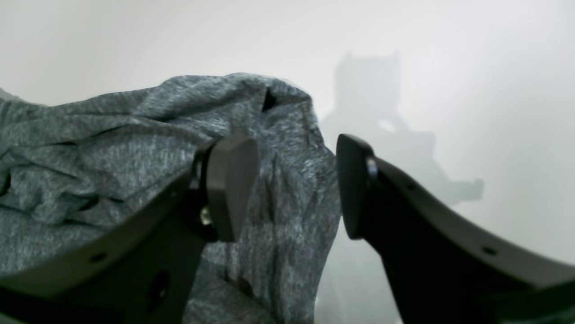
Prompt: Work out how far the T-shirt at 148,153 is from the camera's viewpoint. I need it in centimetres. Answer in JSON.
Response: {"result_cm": 17.0}

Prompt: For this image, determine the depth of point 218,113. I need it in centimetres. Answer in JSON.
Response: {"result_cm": 17.7}

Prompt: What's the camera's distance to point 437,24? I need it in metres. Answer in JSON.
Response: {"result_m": 0.190}

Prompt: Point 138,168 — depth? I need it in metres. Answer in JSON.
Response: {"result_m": 0.169}

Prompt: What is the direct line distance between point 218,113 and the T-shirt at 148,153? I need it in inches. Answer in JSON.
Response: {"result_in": 2.2}

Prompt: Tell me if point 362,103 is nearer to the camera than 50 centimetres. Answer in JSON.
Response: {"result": true}

